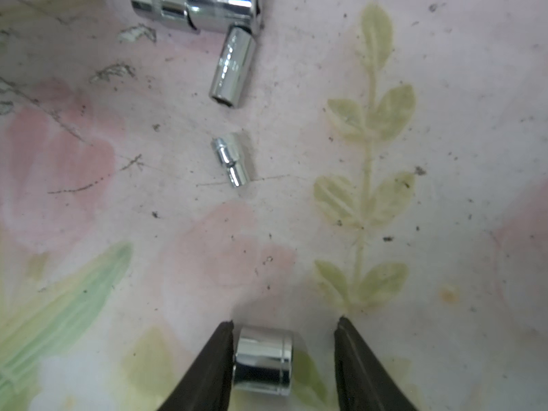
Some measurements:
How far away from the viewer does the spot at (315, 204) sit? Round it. 10 cm
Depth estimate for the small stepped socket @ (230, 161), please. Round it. 9 cm
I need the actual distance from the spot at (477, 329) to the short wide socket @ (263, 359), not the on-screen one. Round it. 9 cm
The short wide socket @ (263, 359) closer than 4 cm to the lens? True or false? False
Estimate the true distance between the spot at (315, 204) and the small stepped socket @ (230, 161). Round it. 4 cm
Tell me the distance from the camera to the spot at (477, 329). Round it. 9 cm
